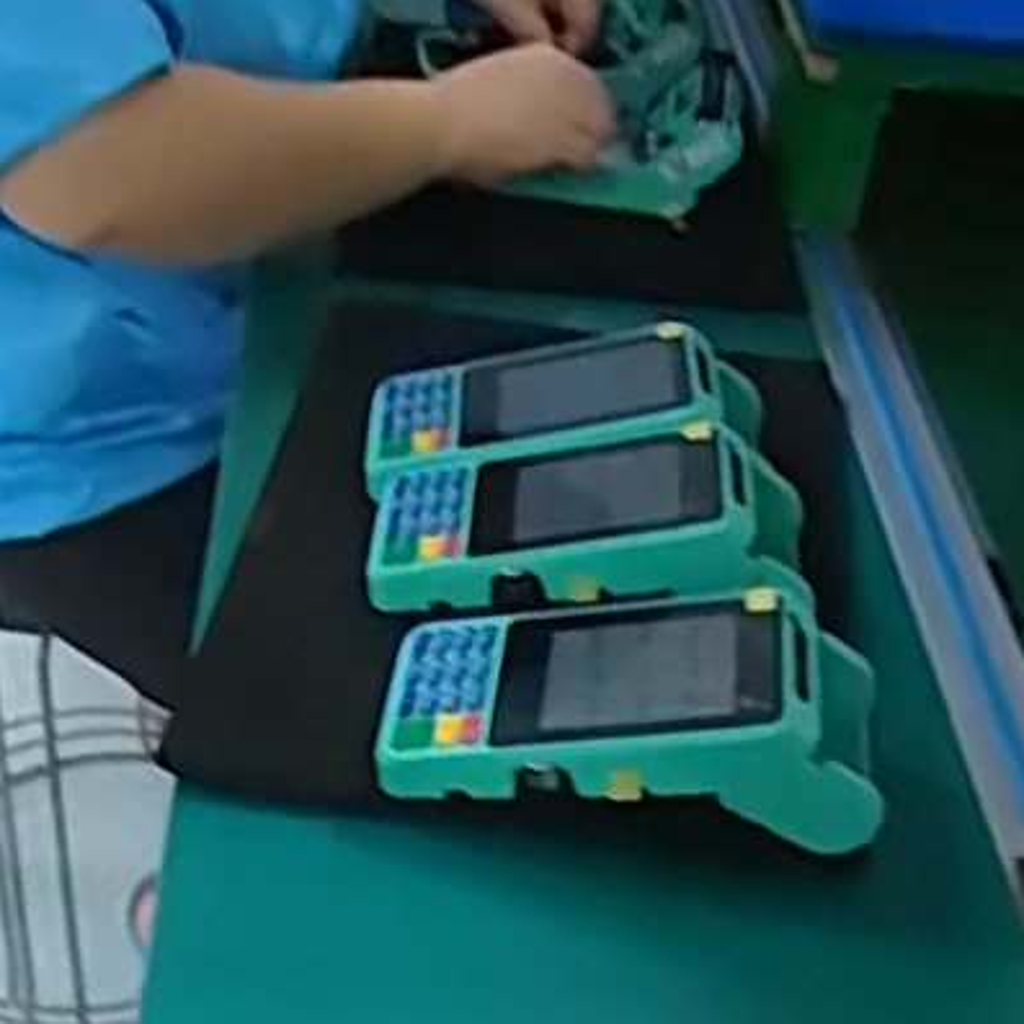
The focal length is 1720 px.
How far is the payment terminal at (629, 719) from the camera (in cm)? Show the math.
Edges: (390, 673), (872, 738)
True span ≈ 17.5 cm
Apparent span = √((872 - 390)² + (738 - 673)²) = 486 px
Distance = focal length · true span / apparent span = 1720 · 17.5 / 486 = 61.9 cm
